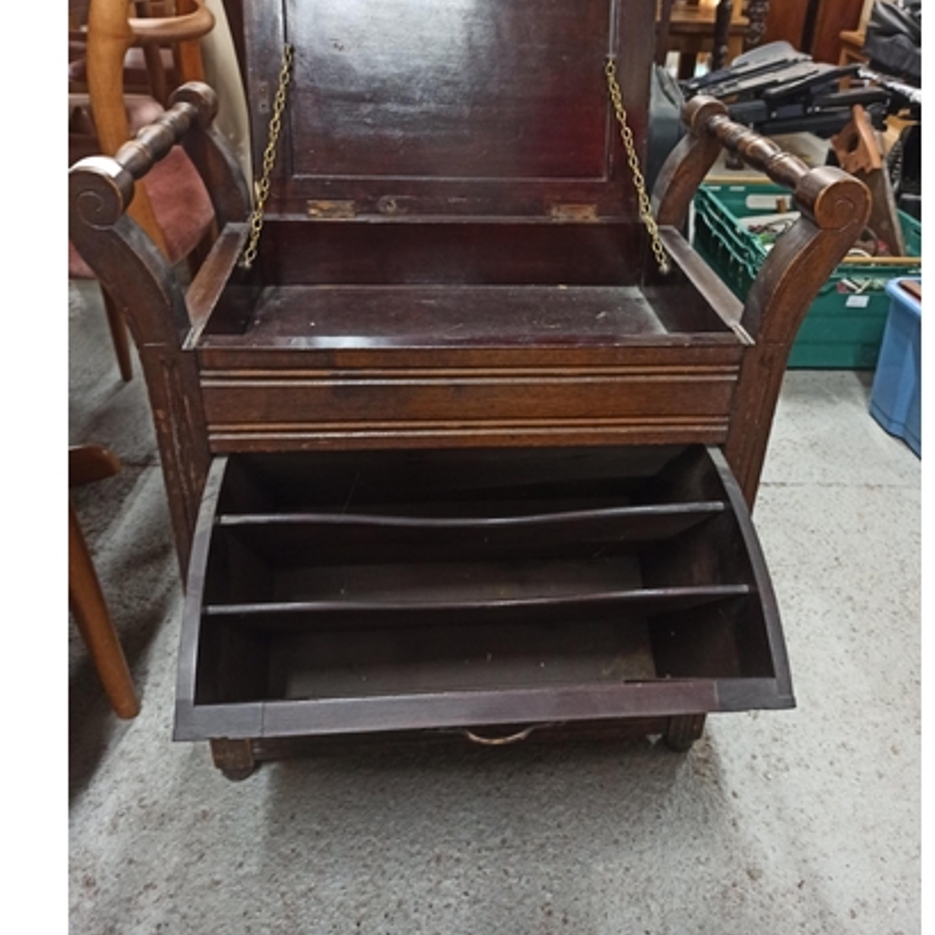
Which object lies further away from the lens, the blue plastic tub seen at (899,369) or the brass chain seen at (267,162)? Use a full sentence. Checking the blue plastic tub seen at (899,369) against the brass chain seen at (267,162), the farther from the camera turns out to be the blue plastic tub.
Estimate the brass chain seen at (267,162)'s real width, not how big it looks in the image. Use a full sentence. The span of the brass chain seen at (267,162) from edge to edge is 0.01 meters.
Find the distance between the green plastic crate seen at (838,299) and the blue plastic tub seen at (899,369). Use a full sentence. The vector from the green plastic crate seen at (838,299) to the blue plastic tub seen at (899,369) has a length of 0.16 meters.
